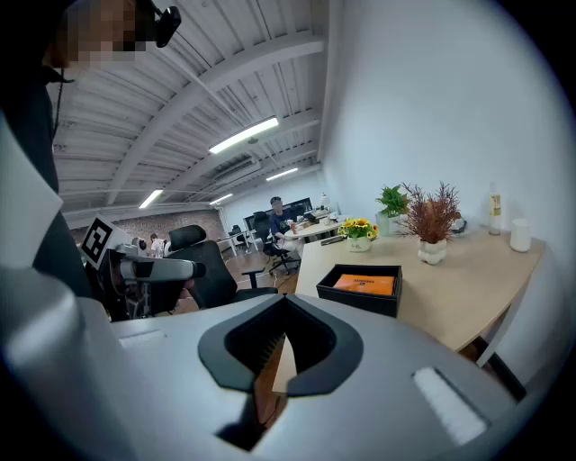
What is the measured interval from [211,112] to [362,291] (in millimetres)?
2816

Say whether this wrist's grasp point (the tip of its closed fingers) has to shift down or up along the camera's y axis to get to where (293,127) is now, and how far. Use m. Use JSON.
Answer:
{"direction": "up", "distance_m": 2.154}

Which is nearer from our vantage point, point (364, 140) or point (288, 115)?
point (364, 140)

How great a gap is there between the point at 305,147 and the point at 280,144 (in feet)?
3.011

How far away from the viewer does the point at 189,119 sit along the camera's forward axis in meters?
1.538

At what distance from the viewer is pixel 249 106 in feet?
6.008

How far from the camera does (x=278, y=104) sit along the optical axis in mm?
2003

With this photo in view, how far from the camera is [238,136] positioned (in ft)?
5.827

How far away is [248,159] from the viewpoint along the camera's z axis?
3.604 m

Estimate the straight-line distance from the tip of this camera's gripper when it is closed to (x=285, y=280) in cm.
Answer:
230.2

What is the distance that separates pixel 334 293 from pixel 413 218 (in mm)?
416

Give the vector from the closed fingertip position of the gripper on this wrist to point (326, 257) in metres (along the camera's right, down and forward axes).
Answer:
(0.228, 0.119, 0.641)

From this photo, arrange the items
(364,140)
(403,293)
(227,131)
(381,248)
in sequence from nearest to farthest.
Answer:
(403,293)
(381,248)
(364,140)
(227,131)

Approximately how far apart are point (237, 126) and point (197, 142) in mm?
879

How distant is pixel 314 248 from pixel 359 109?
5.352 ft

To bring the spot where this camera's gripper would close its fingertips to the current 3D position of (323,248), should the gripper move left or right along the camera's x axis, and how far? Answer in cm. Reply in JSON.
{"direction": "right", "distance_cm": 24.9}

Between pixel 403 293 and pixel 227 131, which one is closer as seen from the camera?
pixel 403 293

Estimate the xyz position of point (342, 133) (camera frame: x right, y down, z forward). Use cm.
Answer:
(92.3, -156.8, 192.6)

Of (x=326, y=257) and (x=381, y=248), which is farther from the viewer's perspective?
(x=326, y=257)

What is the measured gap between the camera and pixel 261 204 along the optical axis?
5408 millimetres

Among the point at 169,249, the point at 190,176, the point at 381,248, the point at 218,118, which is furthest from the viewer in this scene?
the point at 190,176

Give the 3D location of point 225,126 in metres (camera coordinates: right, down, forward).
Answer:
(-1.194, -1.934, 2.125)

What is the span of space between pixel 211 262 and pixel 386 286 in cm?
124.9

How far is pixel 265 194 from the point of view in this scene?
5333 millimetres

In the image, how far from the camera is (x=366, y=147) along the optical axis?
139.4 centimetres

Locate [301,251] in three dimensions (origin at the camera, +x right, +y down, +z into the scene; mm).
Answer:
(202, 370, 1999)

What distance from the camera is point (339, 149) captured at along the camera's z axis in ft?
7.692
